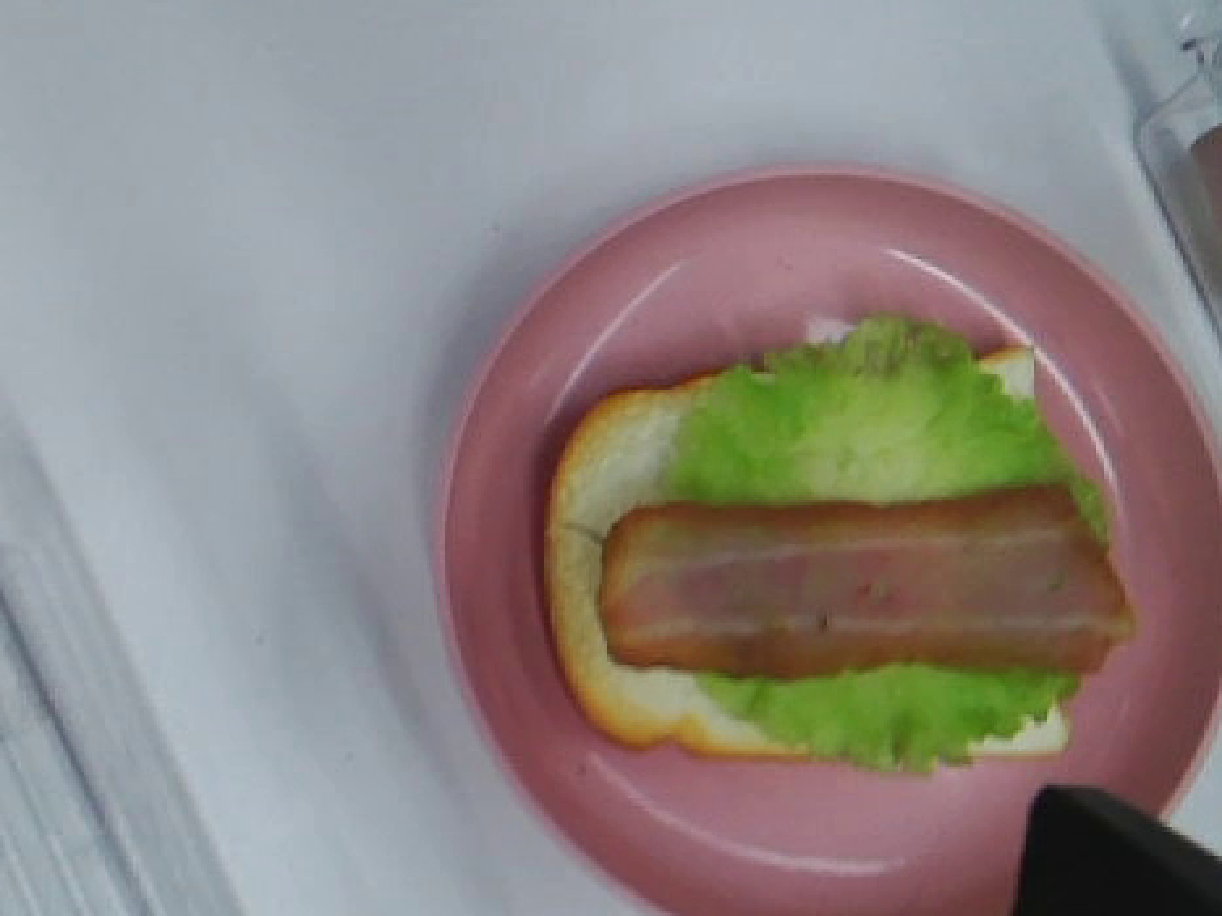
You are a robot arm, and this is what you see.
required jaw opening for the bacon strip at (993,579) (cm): 4.1
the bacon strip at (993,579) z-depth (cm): 33.1
